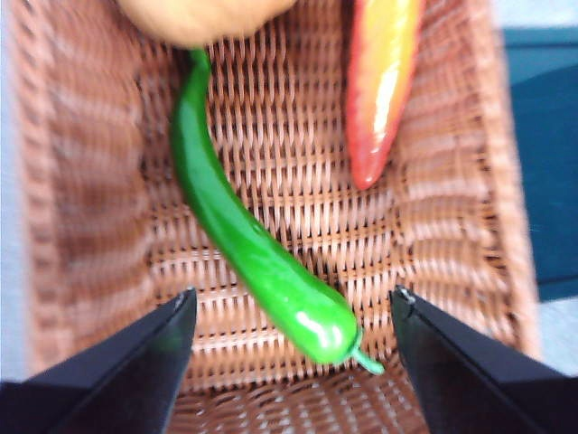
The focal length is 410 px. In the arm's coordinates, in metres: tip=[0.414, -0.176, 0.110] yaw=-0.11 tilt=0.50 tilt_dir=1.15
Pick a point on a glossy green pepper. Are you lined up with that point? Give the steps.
Glossy green pepper: at (243, 244)
Going straight down, the gripper lands at: (278, 291)
Gap right in the picture ≈ -0.015 m
Gap up in the picture ≈ 0.020 m
Picture right, in the arm's axes = (cos(yaw), sin(yaw)) = (cos(-0.11), sin(-0.11)) = (0.994, -0.110)
Picture up, in the arm's axes = (-sin(yaw), cos(yaw)) = (0.110, 0.994)
Move = gap right × picture right + gap up × picture up = -0.015 × (0.994, -0.110) + 0.020 × (0.110, 0.994) = (-0.013, 0.022) m
Goal = tip + move = (0.414, -0.176) + (-0.013, 0.022) = (0.401, -0.154) m
Distance to move = √((-0.013)² + 0.022²) = 0.026 m
Lined up (within 0.02 m)? 0.026 ≥ 0.02, so no
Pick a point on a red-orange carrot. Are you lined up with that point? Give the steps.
Red-orange carrot: at (379, 82)
Going straight down, the gripper lands at: (278, 291)
Gap right in the picture ≈ 0.052 m
Gap up in the picture ≈ 0.102 m
Picture right, in the arm's axes = (cos(yaw), sin(yaw)) = (cos(-0.11), sin(-0.11)) = (0.994, -0.110)
Picture up, in the arm's axes = (-sin(yaw), cos(yaw)) = (0.110, 0.994)
Move = gap right × picture right + gap up × picture up = 0.052 × (0.994, -0.110) + 0.102 × (0.110, 0.994) = (0.063, 0.096) m
Goal = tip + move = (0.414, -0.176) + (0.063, 0.096) = (0.477, -0.080) m
Distance to move = √(0.063² + 0.096²) = 0.115 m
Lined up (within 0.02 m)? 0.115 ≥ 0.02, so no
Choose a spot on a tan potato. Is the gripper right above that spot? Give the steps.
Tan potato: at (198, 14)
Going straight down, the gripper lands at: (278, 291)
Gap right in the picture ≈ -0.037 m
Gap up in the picture ≈ 0.123 m
Picture right, in the arm's axes = (cos(yaw), sin(yaw)) = (cos(-0.11), sin(-0.11)) = (0.994, -0.110)
Picture up, in the arm's axes = (-sin(yaw), cos(yaw)) = (0.110, 0.994)
Move = gap right × picture right + gap up × picture up = -0.037 × (0.994, -0.110) + 0.123 × (0.110, 0.994) = (-0.023, 0.126) m
Goal = tip + move = (0.414, -0.176) + (-0.023, 0.126) = (0.391, -0.050) m
Distance to move = √((-0.023)² + 0.126²) = 0.128 m
Lined up (within 0.02 m)? 0.128 ≥ 0.02, so no
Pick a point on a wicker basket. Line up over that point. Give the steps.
Wicker basket: at (433, 226)
Going straight down, the gripper lands at: (278, 291)
Gap right in the picture ≈ 0.085 m
Gap up in the picture ≈ 0.032 m
Picture right, in the arm's axes = (cos(yaw), sin(yaw)) = (cos(-0.11), sin(-0.11)) = (0.994, -0.110)
Picture up, in the arm's axes = (-sin(yaw), cos(yaw)) = (0.110, 0.994)
Move = gap right × picture right + gap up × picture up = 0.085 × (0.994, -0.110) + 0.032 × (0.110, 0.994) = (0.088, 0.022) m
Goal = tip + move = (0.414, -0.176) + (0.088, 0.022) = (0.502, -0.154) m
Distance to move = √(0.088² + 0.022²) = 0.091 m
Lined up before the move (within 0.02 m)? 0.091 ≥ 0.02, so no
